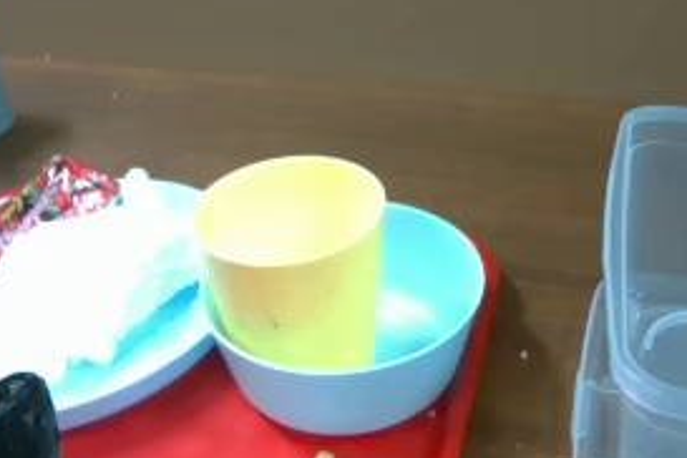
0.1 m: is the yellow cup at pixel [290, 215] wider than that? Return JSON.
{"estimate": false}

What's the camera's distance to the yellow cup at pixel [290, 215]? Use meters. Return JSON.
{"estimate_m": 0.346}

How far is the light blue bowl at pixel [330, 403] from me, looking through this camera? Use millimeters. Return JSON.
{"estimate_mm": 310}

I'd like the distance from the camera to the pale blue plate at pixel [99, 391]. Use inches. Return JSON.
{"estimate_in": 13.7}

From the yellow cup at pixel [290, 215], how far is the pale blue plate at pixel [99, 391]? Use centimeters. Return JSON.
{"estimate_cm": 11.2}

